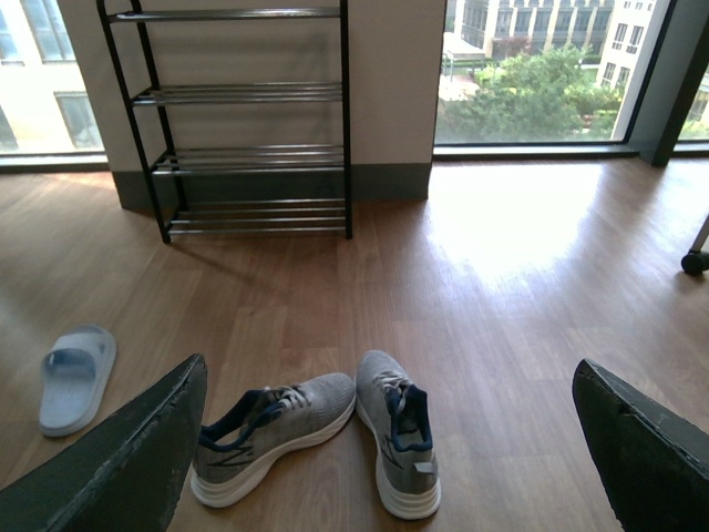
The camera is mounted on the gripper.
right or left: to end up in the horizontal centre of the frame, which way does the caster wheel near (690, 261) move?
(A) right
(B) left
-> (B)
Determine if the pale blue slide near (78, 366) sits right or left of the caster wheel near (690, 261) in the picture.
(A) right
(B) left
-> (B)
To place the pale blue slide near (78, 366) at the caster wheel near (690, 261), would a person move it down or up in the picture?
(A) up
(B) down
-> (A)
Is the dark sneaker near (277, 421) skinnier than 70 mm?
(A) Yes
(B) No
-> (B)
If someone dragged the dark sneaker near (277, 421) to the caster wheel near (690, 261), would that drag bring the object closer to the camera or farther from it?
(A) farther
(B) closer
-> (A)
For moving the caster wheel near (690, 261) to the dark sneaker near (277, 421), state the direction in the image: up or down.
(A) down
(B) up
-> (A)
